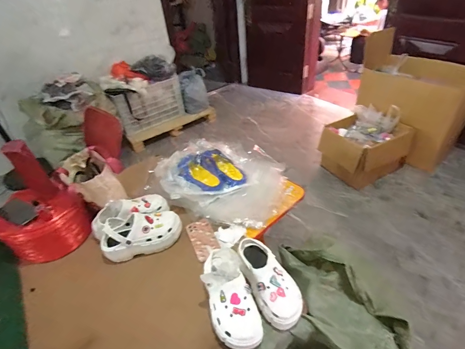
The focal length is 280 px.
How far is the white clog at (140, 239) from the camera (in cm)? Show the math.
Edge pixels: (99, 244), (182, 225)
True span: about 27.8 cm
Span in pixels = sqrt((182 - 99)^2 + (244 - 225)^2) = 85 px
Depth = focal length * true span / span in pixels = 280 * 27.8 / 85 = 91.6 cm
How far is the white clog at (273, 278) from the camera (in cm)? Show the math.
Edge pixels: (246, 237), (291, 328)
True span: about 27.7 cm
Span in pixels = sqrt((291 - 246)^2 + (328 - 237)^2) = 102 px
Depth = focal length * true span / span in pixels = 280 * 27.7 / 102 = 76.0 cm
